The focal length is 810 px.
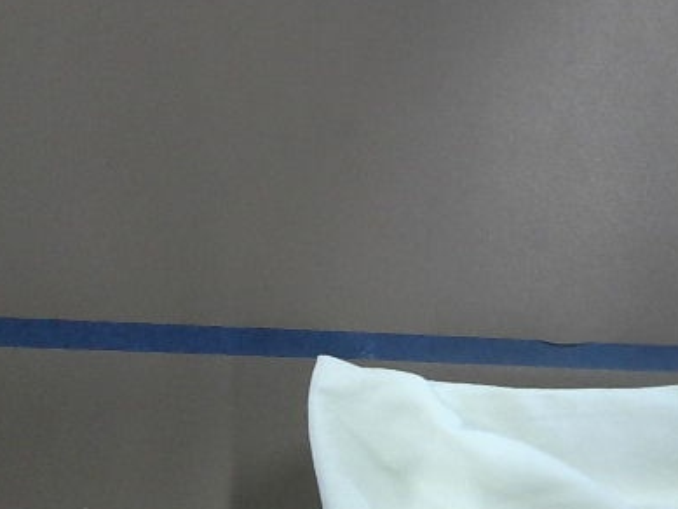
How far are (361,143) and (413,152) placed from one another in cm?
2.1

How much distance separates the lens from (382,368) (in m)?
0.282

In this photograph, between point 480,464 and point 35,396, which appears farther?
point 35,396

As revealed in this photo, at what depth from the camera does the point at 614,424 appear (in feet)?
0.895

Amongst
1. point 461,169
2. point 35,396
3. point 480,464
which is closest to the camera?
point 480,464

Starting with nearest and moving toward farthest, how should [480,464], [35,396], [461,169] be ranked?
[480,464], [35,396], [461,169]

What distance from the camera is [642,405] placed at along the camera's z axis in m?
0.276

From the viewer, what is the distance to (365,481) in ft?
0.835

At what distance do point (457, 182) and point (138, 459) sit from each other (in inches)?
5.87

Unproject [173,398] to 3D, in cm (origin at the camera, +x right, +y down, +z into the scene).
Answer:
(-5.5, 4.8, 27.9)

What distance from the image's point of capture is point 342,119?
0.318 m

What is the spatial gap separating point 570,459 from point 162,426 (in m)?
0.136

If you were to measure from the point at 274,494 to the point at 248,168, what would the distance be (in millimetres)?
119

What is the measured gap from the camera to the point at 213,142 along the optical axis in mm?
313

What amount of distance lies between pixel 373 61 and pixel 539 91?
0.225ft

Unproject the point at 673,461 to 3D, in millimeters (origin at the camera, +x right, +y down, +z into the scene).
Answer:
(114, 71, 272)

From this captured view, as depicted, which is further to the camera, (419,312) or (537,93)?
(537,93)

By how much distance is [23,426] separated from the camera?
0.273 meters

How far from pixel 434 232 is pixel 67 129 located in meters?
0.143

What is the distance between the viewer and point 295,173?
0.310m

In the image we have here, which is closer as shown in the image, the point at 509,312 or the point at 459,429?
the point at 459,429

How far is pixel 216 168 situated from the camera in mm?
309

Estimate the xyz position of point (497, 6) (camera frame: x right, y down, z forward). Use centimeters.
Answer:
(6.8, -10.7, 34.2)
